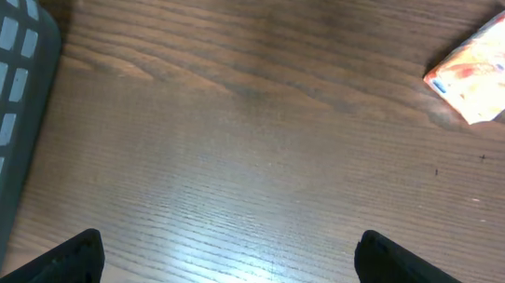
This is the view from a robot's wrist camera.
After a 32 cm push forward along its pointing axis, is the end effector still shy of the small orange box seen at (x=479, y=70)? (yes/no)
no
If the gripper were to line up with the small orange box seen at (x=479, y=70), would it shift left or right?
right
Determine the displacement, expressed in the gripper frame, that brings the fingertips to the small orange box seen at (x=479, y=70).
right 19.1 cm / up 2.0 cm / forward 15.7 cm
